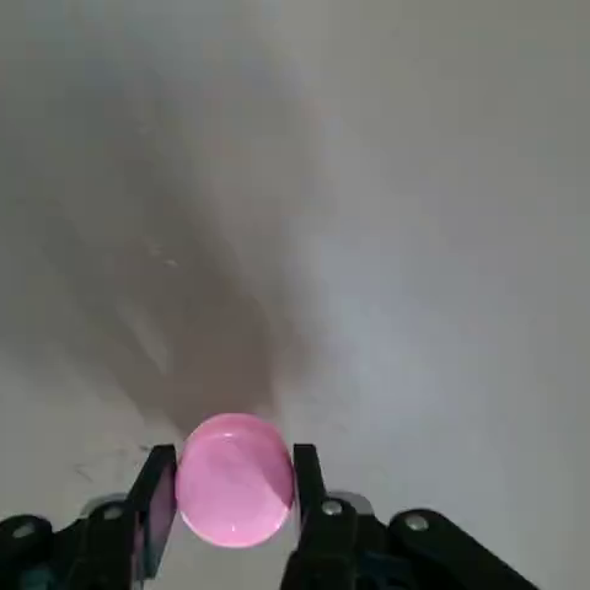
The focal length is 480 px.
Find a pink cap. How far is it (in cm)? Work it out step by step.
Pixel: (235, 491)
Edge pixels: (234, 414), (234, 547)
Size in the image = 547 - 414 = 133 px
Actual size: about 3.8 cm
Distance from the camera = focal length * actual size / size in the image = 480 * 3.8 / 133 = 13.7 cm
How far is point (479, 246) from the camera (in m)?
0.178
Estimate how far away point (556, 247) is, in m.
0.179
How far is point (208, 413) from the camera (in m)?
0.186
